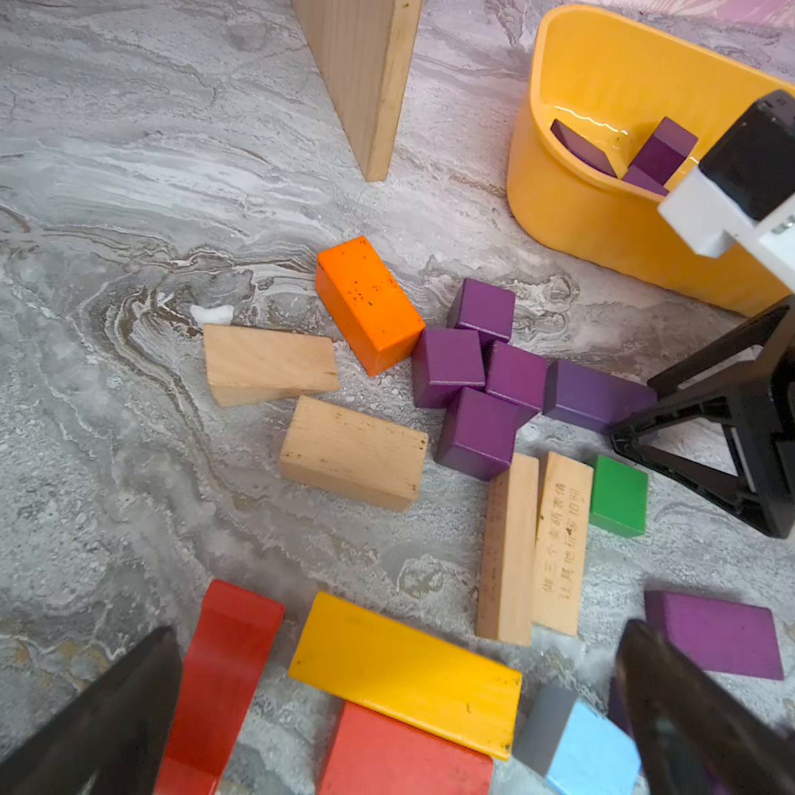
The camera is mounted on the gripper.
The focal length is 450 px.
[request] How far is the yellow-orange storage bin at pixel column 582, row 207 beyond where the jaws currently end, along the gripper axis?
(a) 12 centimetres
(b) 21 centimetres
[reply] (b) 21 centimetres
[request] Is the yellow-orange storage bin at pixel column 582, row 207 left or right of the gripper, and by how much?
(a) 10 centimetres left
(b) 10 centimetres right
[reply] (b) 10 centimetres right
